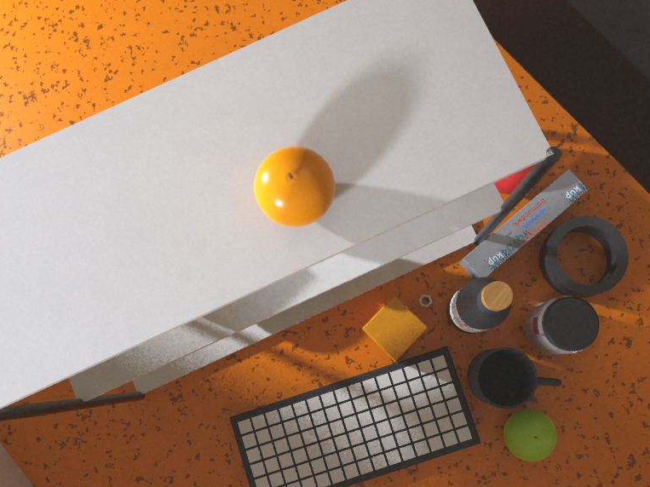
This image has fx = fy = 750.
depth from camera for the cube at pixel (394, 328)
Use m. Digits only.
0.949
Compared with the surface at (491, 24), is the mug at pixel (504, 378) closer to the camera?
yes
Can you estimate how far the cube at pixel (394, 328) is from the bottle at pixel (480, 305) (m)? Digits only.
0.162
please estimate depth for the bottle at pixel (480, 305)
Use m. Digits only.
0.813
